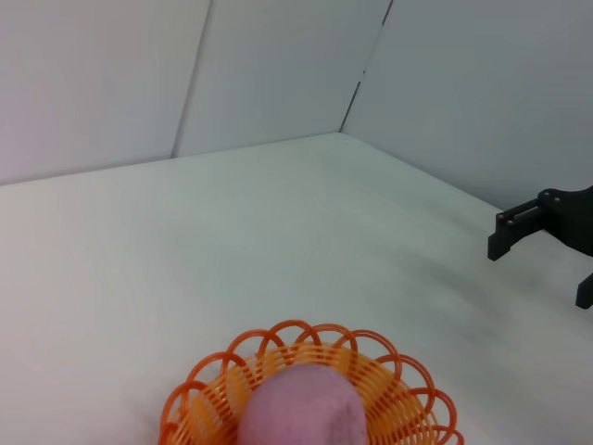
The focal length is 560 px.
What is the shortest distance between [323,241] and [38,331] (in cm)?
27.7

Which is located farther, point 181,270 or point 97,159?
point 97,159

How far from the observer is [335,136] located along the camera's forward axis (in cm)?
86.0

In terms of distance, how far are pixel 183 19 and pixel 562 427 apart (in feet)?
1.436

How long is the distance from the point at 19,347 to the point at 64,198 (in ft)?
0.565

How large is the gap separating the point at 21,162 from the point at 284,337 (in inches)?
9.61

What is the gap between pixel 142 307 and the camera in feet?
1.192

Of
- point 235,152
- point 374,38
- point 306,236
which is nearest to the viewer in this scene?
point 306,236

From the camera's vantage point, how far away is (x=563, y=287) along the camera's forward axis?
24.26 inches

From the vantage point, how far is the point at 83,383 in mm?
295

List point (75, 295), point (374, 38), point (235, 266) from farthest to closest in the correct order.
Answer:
point (374, 38)
point (235, 266)
point (75, 295)

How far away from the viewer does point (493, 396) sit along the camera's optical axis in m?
0.400

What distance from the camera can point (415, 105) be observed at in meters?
0.842

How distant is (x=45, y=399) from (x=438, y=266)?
0.393 m

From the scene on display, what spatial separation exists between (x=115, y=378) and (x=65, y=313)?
0.191ft

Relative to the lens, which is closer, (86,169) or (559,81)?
(86,169)

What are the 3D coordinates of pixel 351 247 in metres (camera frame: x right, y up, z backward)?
(0.058, -0.022, -0.538)

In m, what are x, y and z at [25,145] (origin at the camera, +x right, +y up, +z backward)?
(-0.200, 0.060, -0.431)

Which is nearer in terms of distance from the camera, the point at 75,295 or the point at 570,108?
the point at 75,295

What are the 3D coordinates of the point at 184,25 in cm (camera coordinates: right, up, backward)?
(-9.3, 17.6, -50.0)

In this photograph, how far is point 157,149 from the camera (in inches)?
21.95

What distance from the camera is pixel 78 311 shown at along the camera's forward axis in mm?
341

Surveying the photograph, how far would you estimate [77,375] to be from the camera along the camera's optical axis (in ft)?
0.980
